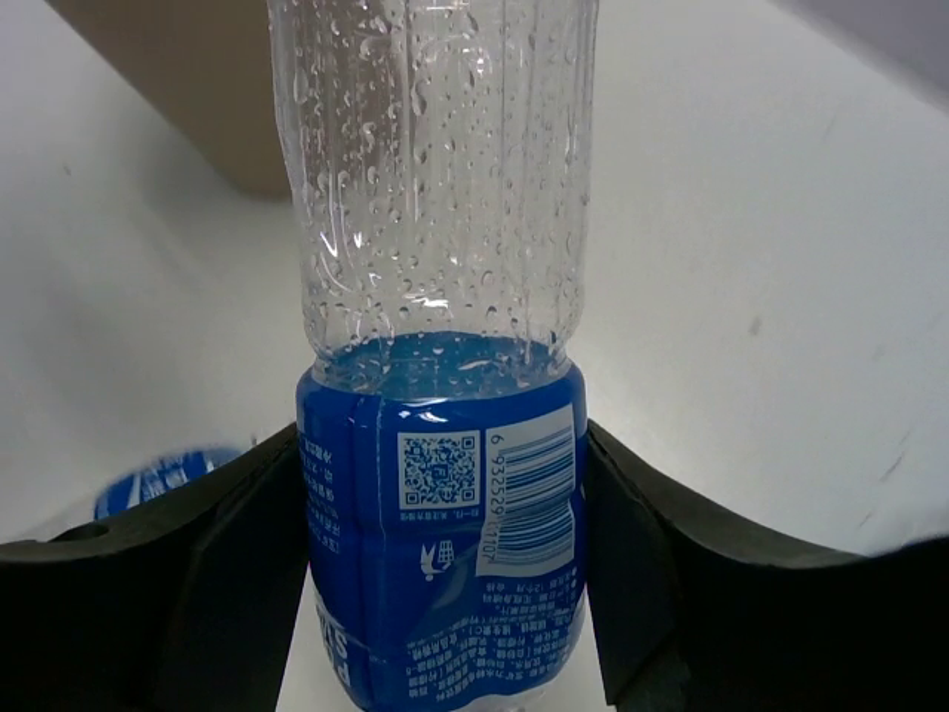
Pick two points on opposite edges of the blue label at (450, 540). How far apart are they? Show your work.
Actual span ≈ 5.4 cm
Opposite edges: (310, 544), (585, 537)
Span in pixels = sqrt((585 - 310)^2 + (544 - 537)^2) = 275 px
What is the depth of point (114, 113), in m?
0.484
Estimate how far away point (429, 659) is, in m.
0.106
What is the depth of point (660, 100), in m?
0.440
